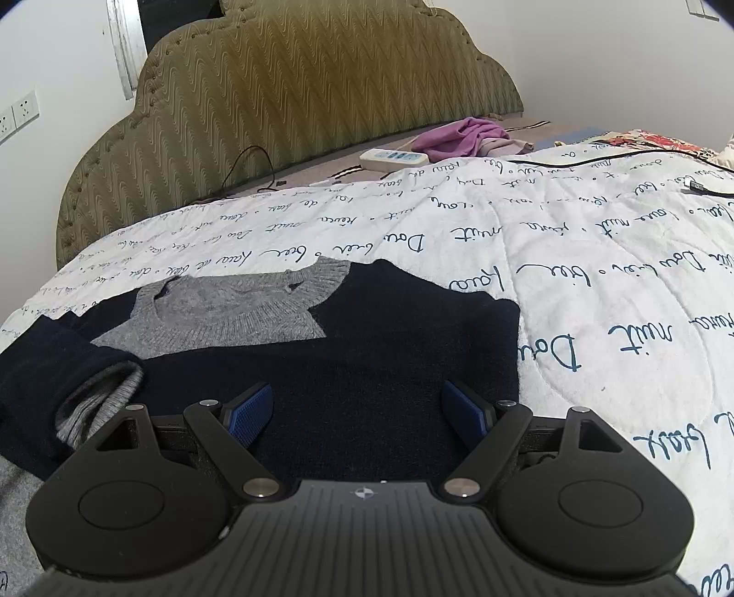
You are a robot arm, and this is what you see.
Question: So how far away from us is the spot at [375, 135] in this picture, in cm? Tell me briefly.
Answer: The estimated depth of the spot at [375, 135] from the camera is 109.9 cm.

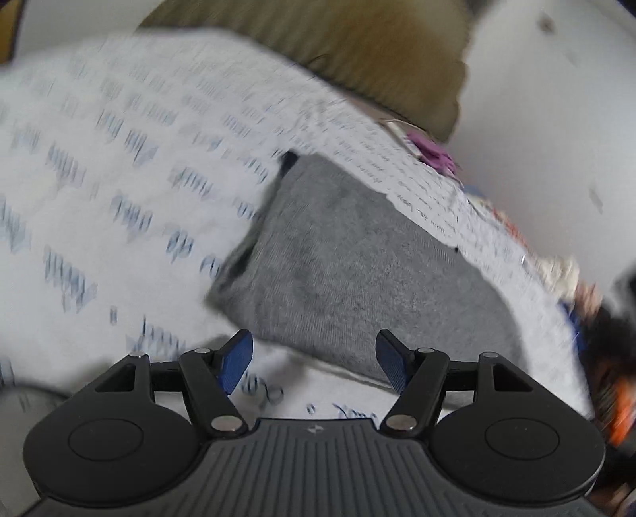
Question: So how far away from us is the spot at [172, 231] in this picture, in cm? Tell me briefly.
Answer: The estimated depth of the spot at [172, 231] from the camera is 18.4 cm.

